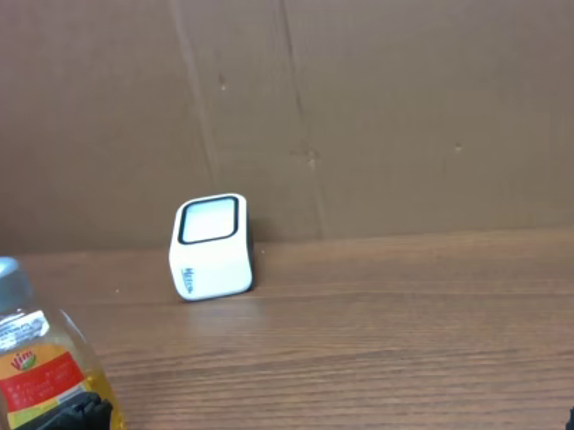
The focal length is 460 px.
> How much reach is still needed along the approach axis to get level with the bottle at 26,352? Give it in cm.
15.1
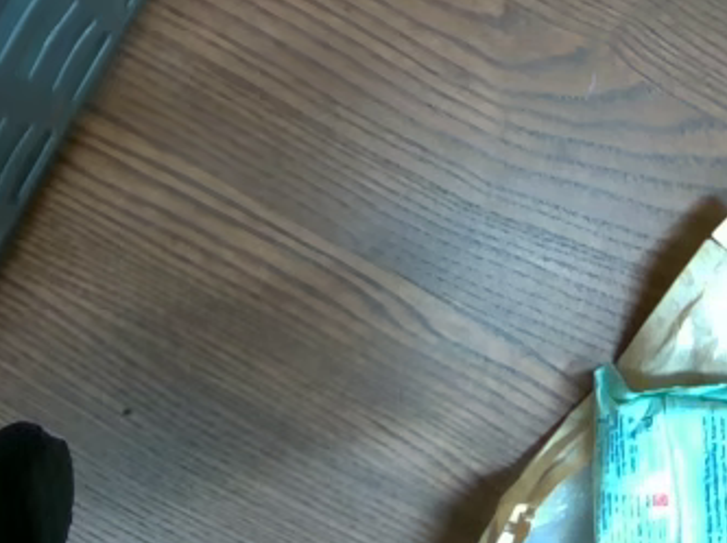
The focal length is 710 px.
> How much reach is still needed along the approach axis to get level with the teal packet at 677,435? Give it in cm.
12.0
